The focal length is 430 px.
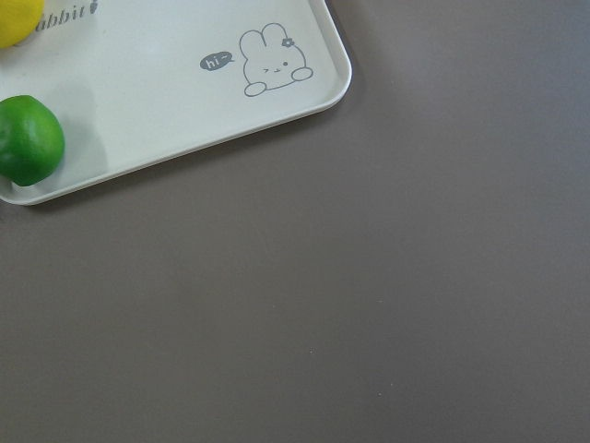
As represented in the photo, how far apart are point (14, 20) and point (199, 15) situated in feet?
0.504

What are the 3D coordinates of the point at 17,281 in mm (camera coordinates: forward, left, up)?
(335, 218, -45)

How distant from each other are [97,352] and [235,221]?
0.141m

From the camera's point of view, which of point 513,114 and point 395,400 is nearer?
point 395,400

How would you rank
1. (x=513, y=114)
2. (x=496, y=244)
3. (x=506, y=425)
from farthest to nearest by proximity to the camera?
(x=513, y=114) > (x=496, y=244) > (x=506, y=425)

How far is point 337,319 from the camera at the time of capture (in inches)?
12.35

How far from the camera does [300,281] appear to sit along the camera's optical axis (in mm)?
322

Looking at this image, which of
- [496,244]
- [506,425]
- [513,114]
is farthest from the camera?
[513,114]

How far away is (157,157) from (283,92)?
0.116 meters

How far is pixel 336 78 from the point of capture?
1.171 ft

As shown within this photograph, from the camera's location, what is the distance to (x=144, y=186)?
0.347 m

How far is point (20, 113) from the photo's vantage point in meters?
0.317

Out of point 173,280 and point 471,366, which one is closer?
point 471,366

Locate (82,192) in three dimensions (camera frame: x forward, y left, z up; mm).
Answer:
(349, 174, 26)

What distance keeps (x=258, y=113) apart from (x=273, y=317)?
165mm

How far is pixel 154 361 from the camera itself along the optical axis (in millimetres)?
315

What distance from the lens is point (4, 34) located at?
0.360 meters

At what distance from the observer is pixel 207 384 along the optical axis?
1.013ft

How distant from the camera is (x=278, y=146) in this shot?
1.142 feet

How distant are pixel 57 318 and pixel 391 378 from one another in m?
0.253

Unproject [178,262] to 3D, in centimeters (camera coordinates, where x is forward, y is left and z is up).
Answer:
(33.1, 9.0, -3.0)

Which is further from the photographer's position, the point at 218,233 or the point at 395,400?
the point at 218,233

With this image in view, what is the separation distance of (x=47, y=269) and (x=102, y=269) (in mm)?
45
